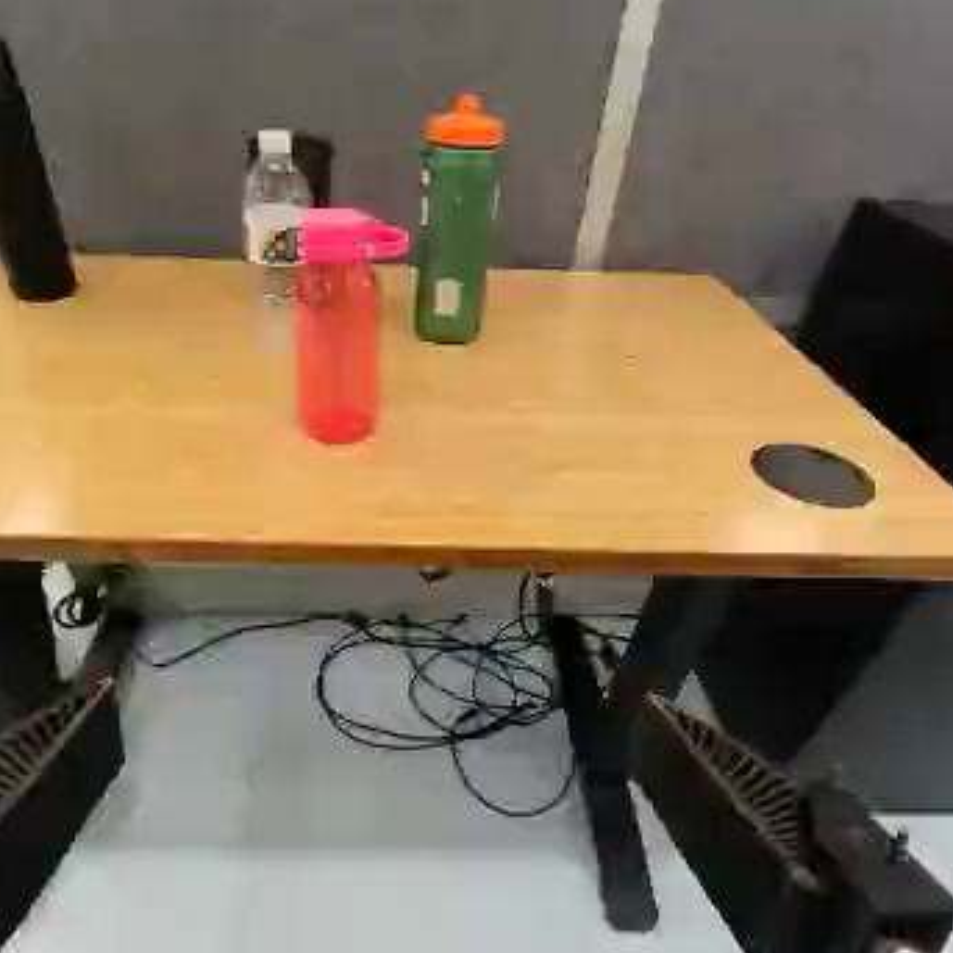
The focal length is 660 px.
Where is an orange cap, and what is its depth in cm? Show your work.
Pixel: (465, 120)
Endpoints: (432, 119), (498, 123)
Apparent size = sqrt((498 - 432)^2 + (123 - 119)^2) = 66 px
True size: about 6.0 cm
Depth = focal length * true size / apparent size = 660 * 6.0 / 66 = 60.0 cm
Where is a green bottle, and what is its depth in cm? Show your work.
Pixel: (459, 243)
Endpoints: (421, 215), (493, 223)
Apparent size = sqrt((493 - 421)^2 + (223 - 215)^2) = 72 px
True size: about 7.0 cm
Depth = focal length * true size / apparent size = 660 * 7.0 / 72 = 64.2 cm
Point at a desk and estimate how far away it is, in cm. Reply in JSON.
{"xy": [134, 462], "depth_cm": 52.9}
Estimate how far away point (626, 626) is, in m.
1.31
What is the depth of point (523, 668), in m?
1.23
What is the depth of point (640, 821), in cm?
100.9
